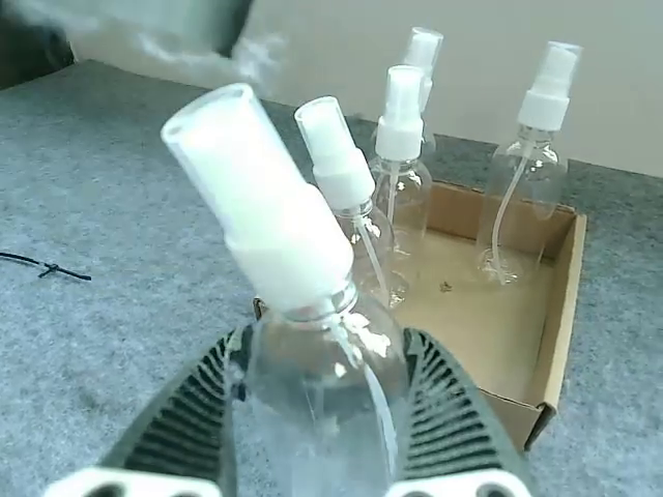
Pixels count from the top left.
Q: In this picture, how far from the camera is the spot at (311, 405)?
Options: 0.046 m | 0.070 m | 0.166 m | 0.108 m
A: 0.108 m
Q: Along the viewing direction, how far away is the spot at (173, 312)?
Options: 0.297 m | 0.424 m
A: 0.297 m
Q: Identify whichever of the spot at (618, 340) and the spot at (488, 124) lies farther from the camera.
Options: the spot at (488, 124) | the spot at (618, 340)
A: the spot at (488, 124)
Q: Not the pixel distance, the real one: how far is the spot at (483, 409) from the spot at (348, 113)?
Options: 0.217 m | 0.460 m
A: 0.460 m
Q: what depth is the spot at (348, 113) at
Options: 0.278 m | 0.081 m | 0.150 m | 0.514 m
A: 0.514 m
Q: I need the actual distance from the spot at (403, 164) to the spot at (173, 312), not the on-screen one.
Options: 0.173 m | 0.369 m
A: 0.173 m
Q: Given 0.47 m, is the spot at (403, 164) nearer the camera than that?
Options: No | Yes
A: Yes
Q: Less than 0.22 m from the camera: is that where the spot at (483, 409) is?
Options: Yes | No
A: Yes
